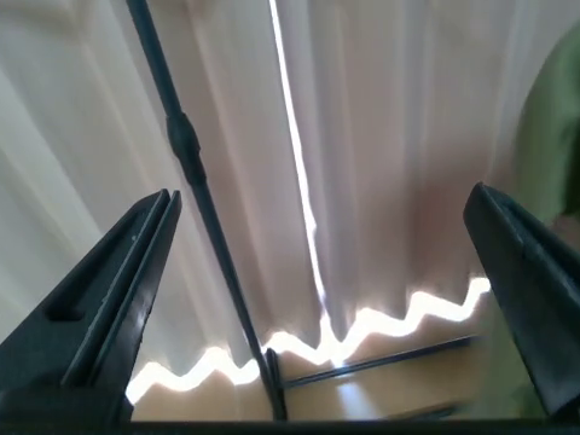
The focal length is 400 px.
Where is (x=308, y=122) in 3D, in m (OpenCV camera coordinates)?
(0.030, -0.153, 0.640)

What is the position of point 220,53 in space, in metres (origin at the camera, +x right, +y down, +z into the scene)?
(-0.106, -0.250, 0.606)

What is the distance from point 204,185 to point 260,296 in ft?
1.742

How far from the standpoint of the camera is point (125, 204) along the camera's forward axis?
73.0cm

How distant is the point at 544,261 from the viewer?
0.114 meters

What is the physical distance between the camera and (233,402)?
3.378 ft

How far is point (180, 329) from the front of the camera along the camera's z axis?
0.997m

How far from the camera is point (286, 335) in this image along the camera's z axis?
3.618ft

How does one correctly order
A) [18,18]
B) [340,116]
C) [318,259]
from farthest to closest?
[318,259], [340,116], [18,18]

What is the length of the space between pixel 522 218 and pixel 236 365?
1050mm

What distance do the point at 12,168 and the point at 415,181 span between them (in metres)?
0.722

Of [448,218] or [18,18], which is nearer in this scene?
[18,18]

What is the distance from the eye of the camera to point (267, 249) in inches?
34.80

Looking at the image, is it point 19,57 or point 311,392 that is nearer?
point 19,57

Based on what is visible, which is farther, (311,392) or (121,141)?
(311,392)

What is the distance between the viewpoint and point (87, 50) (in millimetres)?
578

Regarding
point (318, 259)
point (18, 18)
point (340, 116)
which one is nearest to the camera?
point (18, 18)

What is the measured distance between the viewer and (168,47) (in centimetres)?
58.5

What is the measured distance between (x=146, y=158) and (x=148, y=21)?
0.338 m

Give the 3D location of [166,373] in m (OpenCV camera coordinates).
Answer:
(-0.343, 0.432, 1.097)

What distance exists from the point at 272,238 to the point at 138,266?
2.390 ft

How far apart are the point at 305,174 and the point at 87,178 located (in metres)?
0.368

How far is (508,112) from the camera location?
746 mm
